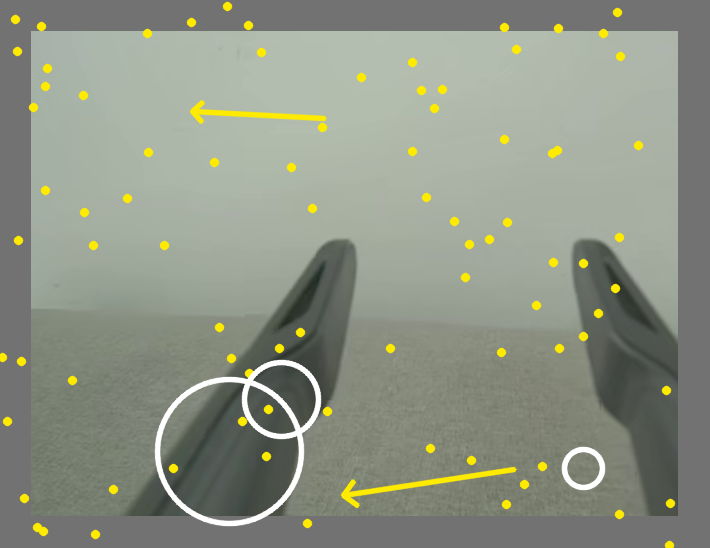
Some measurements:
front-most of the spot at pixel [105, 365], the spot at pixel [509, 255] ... The spot at pixel [105, 365]
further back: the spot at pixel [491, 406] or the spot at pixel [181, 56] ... The spot at pixel [181, 56]
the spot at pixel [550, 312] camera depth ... 65.5 centimetres
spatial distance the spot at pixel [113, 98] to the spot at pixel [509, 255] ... 54.4 centimetres
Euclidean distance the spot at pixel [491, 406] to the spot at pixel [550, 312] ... 31.2 centimetres
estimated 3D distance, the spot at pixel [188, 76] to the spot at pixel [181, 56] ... 2.4 centimetres
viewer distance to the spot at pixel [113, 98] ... 74.2 centimetres
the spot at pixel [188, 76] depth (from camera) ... 69.5 centimetres
